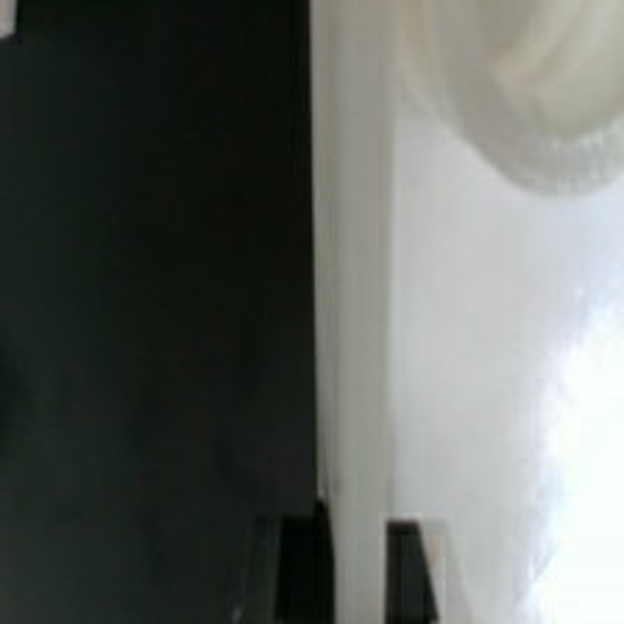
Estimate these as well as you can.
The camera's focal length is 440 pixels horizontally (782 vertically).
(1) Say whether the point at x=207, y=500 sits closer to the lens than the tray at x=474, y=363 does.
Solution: No.
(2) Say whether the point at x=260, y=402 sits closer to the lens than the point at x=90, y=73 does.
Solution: No.
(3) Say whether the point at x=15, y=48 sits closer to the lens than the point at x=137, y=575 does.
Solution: Yes.
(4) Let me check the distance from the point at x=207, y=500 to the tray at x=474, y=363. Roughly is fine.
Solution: 0.11 m.
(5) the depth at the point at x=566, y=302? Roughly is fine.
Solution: 0.14 m.
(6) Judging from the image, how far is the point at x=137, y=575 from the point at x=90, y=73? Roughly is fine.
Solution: 0.11 m.
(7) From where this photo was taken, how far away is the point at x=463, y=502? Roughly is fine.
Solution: 0.15 m.
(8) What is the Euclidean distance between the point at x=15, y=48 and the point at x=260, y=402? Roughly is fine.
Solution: 0.10 m.
